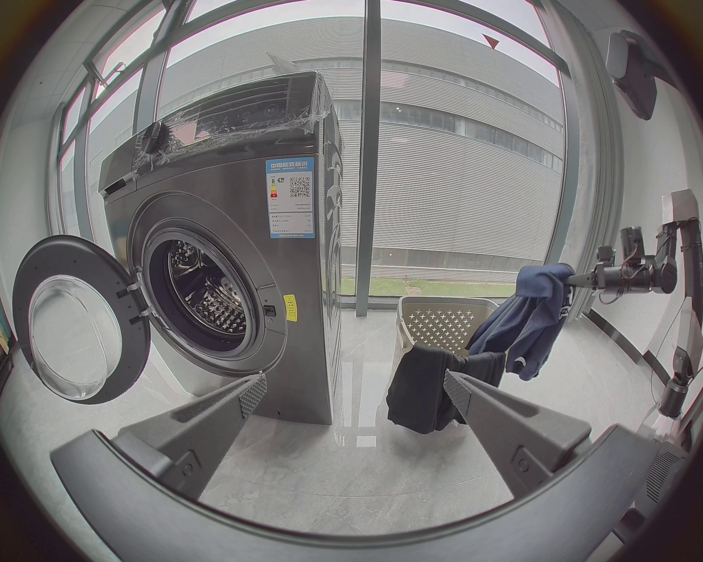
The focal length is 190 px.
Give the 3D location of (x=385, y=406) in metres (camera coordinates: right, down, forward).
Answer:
(0.124, 0.448, 0.596)

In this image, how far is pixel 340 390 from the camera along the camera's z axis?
658 mm

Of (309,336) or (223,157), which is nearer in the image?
(223,157)

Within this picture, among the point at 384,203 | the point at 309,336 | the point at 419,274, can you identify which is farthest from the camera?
the point at 419,274

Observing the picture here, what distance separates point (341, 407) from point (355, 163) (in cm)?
102.9

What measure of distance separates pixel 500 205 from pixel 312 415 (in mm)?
1434

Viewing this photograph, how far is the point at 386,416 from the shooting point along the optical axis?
0.561 m

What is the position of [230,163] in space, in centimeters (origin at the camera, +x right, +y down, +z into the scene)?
(-16.8, -16.4, 21.2)

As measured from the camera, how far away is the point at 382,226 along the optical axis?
1023 millimetres

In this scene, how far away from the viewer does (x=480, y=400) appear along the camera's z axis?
2.49 inches

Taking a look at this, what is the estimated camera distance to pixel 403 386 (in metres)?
0.436

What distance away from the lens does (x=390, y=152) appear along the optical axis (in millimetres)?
848

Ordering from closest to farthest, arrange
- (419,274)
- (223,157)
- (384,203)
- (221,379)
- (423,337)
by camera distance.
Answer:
(223,157) → (221,379) → (423,337) → (384,203) → (419,274)

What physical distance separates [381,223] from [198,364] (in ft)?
3.311

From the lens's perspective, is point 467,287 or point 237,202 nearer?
point 237,202

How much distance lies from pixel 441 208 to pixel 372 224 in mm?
445

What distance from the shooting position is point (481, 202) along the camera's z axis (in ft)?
3.080

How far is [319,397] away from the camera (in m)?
0.432

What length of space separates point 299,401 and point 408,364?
0.301 m

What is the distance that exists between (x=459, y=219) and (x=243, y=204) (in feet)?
3.679

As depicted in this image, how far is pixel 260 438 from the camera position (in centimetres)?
46.0

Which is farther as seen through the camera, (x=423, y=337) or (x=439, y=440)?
(x=423, y=337)

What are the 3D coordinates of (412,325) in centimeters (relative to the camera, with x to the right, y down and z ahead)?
(22.4, 16.1, 65.6)
